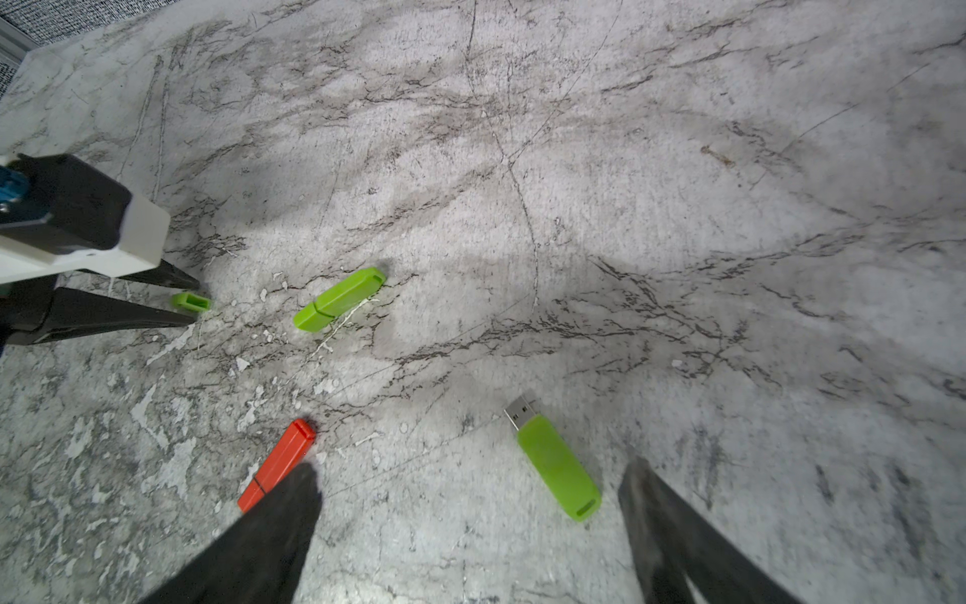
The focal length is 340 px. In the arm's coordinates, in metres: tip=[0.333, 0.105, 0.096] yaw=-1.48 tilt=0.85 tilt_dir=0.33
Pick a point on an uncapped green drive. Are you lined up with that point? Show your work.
Uncapped green drive: at (556, 465)
Spot straight below the gripper: (519, 459)
Gap right in the image ≈ 0.020 m
Gap up in the image ≈ -0.001 m
Image right, in the arm's axes = (cos(yaw), sin(yaw)) = (cos(-1.48), sin(-1.48)) = (0.091, -0.996)
Image up, in the arm's axes = (-sin(yaw), cos(yaw)) = (0.996, 0.091)
Move = gap right × image right + gap up × image up = 0.020 × (0.091, -0.996) + (-0.001) × (0.996, 0.091) = (0.001, -0.020) m
Goal = tip + move = (0.333, 0.105) + (0.001, -0.020) = (0.334, 0.085) m
Distance to move = √(0.001² + (-0.020)²) = 0.02002 m
Lined up (within 0.02 m)? 0.02002 ≥ 0.02, so no
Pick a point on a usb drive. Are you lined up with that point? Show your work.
Usb drive: at (283, 455)
Spot straight below the gripper: (519, 459)
Gap right in the image ≈ -0.142 m
Gap up in the image ≈ 0.000 m
Image right, in the arm's axes = (cos(yaw), sin(yaw)) = (cos(-1.48), sin(-1.48)) = (0.091, -0.996)
Image up, in the arm's axes = (-sin(yaw), cos(yaw)) = (0.996, 0.091)
Move = gap right × image right + gap up × image up = -0.142 × (0.091, -0.996) + 0.000 × (0.996, 0.091) = (-0.013, 0.141) m
Goal = tip + move = (0.333, 0.105) + (-0.013, 0.141) = (0.320, 0.246) m
Distance to move = √((-0.013)² + 0.141²) = 0.142 m
Lined up (within 0.02 m)? 0.142 ≥ 0.02, so no
